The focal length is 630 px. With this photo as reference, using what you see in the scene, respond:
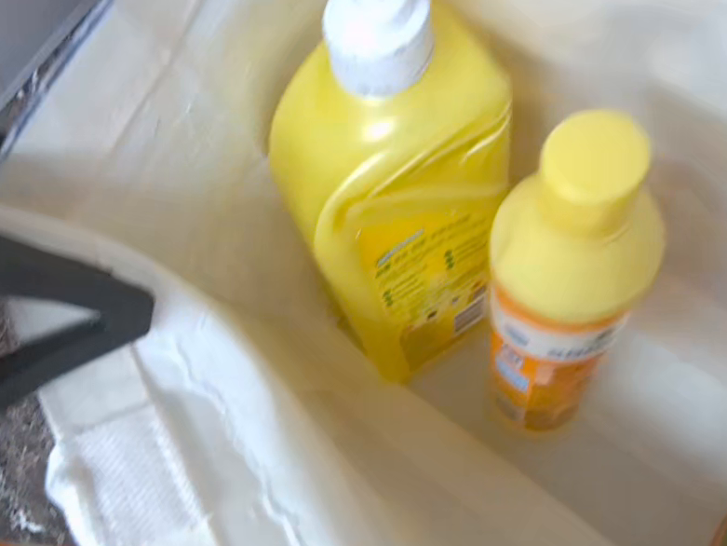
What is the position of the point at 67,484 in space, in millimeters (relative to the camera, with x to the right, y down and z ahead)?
(-82, 54, 160)

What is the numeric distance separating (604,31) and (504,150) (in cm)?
4.8

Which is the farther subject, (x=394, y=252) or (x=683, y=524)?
(x=683, y=524)

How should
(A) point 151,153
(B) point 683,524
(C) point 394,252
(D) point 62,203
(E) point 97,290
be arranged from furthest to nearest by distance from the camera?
1. (B) point 683,524
2. (C) point 394,252
3. (A) point 151,153
4. (D) point 62,203
5. (E) point 97,290

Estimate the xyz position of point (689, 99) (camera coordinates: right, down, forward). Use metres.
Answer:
(0.111, -0.054, 0.237)

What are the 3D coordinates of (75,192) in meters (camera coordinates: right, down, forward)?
(-0.091, -0.023, 0.193)

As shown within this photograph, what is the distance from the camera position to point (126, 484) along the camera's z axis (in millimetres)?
163

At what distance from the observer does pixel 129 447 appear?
0.168m

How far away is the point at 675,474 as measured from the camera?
36.5cm

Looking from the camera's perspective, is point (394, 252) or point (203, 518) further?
point (394, 252)

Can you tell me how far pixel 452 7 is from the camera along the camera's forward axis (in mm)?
249

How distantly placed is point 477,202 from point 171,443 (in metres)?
0.162

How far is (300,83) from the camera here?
0.813 feet

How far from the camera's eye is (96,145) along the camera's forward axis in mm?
195

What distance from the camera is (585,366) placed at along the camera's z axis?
0.261 metres

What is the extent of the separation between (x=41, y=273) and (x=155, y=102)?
0.073m

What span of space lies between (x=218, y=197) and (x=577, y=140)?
13.6cm

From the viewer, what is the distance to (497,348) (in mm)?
279

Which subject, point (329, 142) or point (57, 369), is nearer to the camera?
point (57, 369)

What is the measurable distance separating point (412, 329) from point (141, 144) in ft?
0.591

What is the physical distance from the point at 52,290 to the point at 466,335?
277 mm

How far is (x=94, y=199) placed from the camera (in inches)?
7.82

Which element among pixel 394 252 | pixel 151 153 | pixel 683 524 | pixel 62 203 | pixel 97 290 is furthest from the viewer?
pixel 683 524
